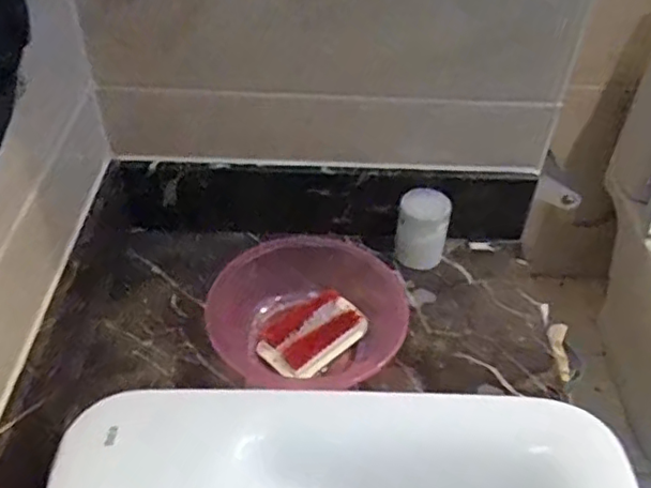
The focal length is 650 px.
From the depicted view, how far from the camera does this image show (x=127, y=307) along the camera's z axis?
2.397 feet

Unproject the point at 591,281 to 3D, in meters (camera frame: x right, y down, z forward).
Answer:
(0.627, 0.090, 1.533)

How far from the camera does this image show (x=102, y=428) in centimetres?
50.5

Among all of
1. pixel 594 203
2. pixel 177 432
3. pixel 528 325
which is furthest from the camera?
pixel 594 203

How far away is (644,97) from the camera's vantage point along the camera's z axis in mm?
1203

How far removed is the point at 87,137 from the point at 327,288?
31.3 cm

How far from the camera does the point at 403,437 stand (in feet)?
1.769

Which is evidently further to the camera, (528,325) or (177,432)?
(528,325)

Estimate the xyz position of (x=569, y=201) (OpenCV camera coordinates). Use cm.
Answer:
(31.7, -5.5, 84.7)

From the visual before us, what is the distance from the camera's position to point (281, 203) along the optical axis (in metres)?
0.792

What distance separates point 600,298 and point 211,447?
1271 millimetres

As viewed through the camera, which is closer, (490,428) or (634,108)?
(490,428)

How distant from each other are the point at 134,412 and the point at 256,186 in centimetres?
34.0

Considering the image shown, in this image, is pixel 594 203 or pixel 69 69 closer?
pixel 69 69

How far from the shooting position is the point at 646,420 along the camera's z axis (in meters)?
1.344

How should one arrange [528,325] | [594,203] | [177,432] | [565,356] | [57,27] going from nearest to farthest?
[177,432]
[57,27]
[528,325]
[565,356]
[594,203]

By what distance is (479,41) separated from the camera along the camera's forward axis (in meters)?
0.636

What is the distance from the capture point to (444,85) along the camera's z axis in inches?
26.74

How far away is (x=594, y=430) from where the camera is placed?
0.524m

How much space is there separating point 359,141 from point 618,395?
97.6cm

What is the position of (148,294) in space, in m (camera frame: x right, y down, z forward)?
(-0.204, 0.059, 0.748)

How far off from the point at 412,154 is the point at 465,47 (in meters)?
0.142

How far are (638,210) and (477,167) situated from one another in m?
0.684
